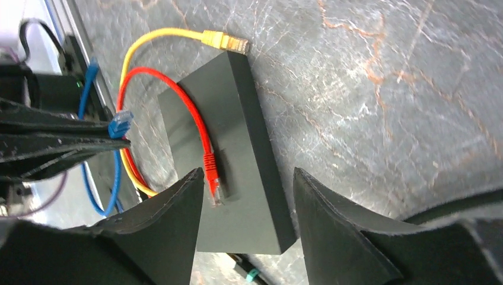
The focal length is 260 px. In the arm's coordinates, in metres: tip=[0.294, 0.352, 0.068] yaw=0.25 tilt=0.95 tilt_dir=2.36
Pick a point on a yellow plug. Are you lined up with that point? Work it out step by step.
Yellow plug: at (215, 38)
Where the gripper would land if it went straight down: (294, 158)
Offset right in the image ≈ -0.068 m
Offset up in the image ≈ 0.098 m
Image right, in the arm's axes = (cos(yaw), sin(yaw)) = (cos(0.25), sin(0.25)) = (0.969, 0.247)
Image up, in the arm's axes = (-sin(yaw), cos(yaw)) = (-0.247, 0.969)
Move = offset right × image right + offset up × image up = -0.068 × (0.969, 0.247) + 0.098 × (-0.247, 0.969) = (-0.090, 0.078) m
Goal = tip + move = (0.294, 0.352) + (-0.090, 0.078) = (0.204, 0.430) m
Length of the move = √((-0.090)² + 0.078²) = 0.119 m
Lined up (within 0.02 m)? 0.119 ≥ 0.02, so no
